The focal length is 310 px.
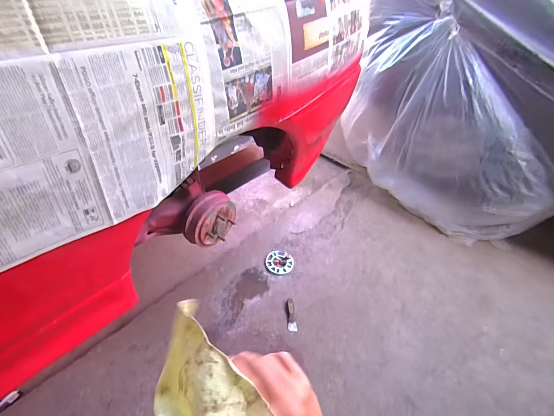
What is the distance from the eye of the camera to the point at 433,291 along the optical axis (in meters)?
1.81

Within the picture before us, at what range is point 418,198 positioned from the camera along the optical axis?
2212 mm

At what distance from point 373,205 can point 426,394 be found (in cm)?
128.9

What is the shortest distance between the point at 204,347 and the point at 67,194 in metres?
0.44

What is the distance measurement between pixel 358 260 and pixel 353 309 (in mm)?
352

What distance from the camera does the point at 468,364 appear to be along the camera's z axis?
1.48 metres

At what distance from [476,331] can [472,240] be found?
71.2 centimetres

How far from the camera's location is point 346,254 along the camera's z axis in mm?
1932

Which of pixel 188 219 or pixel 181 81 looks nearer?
pixel 181 81

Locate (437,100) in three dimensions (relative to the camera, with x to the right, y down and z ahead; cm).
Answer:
(95.4, -64.4, 195.7)

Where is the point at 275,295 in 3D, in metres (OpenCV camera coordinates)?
(-0.014, 0.462, 1.650)

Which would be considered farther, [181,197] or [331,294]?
[331,294]

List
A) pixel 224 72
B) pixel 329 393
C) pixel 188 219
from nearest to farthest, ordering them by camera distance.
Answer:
1. pixel 224 72
2. pixel 188 219
3. pixel 329 393

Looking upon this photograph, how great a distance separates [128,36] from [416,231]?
2057mm

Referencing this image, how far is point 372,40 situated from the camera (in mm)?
2241

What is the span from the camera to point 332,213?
2.25 m

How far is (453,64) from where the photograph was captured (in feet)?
6.26

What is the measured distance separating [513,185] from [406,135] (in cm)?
65.1

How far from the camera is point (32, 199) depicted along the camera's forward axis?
486mm

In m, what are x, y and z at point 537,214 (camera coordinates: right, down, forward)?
(1.614, 0.039, 2.076)

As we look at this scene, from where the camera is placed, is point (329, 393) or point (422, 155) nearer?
point (329, 393)

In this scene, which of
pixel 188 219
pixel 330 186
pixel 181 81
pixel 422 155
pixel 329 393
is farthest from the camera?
pixel 330 186

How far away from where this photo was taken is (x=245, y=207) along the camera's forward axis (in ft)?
7.53
